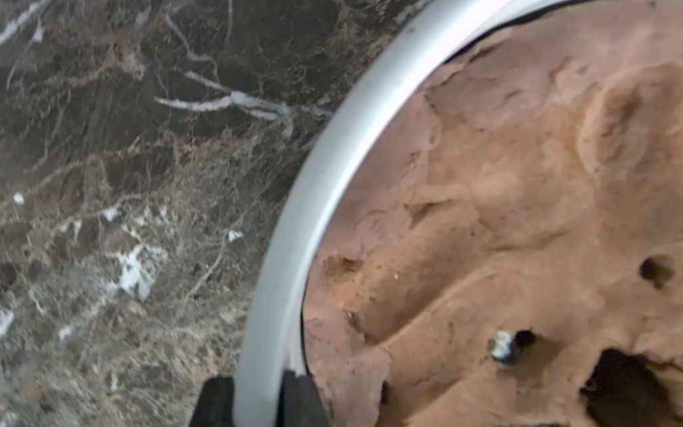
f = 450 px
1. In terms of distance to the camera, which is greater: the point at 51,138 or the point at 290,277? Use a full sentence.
Between the point at 51,138 and the point at 290,277, the one lying at greater depth is the point at 51,138.
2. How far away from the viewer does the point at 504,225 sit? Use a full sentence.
From the viewpoint of this photo, the point at 504,225 is 11.9 cm away.
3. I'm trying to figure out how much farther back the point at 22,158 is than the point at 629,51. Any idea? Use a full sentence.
The extra depth of the point at 22,158 over the point at 629,51 is 14.1 cm.
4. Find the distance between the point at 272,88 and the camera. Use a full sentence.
The distance between the lens and the point at 272,88 is 24.3 cm.
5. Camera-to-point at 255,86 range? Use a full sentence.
Relative to the camera, the point at 255,86 sits at a depth of 24.2 cm.
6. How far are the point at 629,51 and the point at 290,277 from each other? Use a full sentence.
Measured in 3D, the distance from the point at 629,51 to the point at 290,277 is 8.6 cm.
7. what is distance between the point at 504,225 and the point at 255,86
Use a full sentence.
The distance from the point at 504,225 to the point at 255,86 is 16.6 cm.
